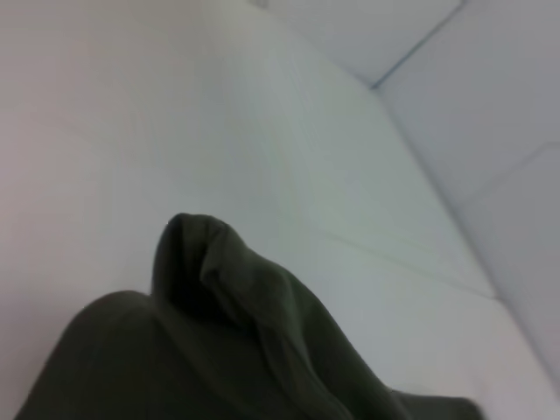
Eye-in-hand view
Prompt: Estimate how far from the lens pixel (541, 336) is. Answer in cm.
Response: 90.2cm.

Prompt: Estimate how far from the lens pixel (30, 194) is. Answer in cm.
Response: 34.2cm.

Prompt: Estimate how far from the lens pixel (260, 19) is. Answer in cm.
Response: 96.6cm.

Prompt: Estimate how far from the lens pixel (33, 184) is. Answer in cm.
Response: 34.9cm.

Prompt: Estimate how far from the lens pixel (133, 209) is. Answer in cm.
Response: 40.2cm.

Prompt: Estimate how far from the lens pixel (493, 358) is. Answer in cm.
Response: 73.7cm.

